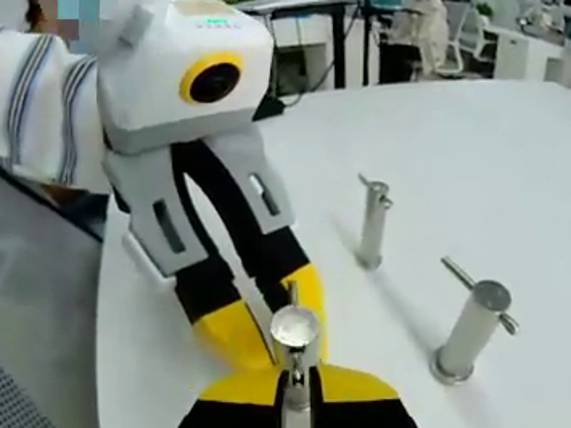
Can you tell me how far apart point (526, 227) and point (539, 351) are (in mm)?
134

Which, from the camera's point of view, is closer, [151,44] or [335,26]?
[151,44]

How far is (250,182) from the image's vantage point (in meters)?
0.169

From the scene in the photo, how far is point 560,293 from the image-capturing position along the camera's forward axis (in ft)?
0.619

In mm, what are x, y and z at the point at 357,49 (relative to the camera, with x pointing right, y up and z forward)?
(437, 1000, 1864)

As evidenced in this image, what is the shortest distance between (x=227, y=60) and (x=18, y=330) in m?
0.199

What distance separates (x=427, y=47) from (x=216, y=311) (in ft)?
7.853

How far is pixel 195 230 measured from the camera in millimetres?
147

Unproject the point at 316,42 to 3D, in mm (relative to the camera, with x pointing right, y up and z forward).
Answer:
(185, 1044, 1887)

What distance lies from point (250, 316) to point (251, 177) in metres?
0.071

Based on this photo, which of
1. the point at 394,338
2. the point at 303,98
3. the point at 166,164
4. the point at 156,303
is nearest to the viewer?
the point at 166,164

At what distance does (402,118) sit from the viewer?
0.463 m

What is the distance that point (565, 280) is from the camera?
197 millimetres

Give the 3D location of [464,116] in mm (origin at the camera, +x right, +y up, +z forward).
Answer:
(282, 154, 471)

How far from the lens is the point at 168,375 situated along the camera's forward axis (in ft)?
0.565

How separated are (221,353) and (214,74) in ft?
0.369

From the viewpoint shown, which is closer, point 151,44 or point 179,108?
point 151,44

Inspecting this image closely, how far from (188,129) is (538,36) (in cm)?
495.8

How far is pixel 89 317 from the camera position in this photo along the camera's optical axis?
0.708 feet

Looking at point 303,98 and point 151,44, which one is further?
point 303,98

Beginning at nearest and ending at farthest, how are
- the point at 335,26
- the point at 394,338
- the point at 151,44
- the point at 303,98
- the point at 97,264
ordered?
the point at 151,44
the point at 394,338
the point at 97,264
the point at 303,98
the point at 335,26

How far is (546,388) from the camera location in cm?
13.6

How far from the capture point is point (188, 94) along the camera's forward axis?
0.123 metres
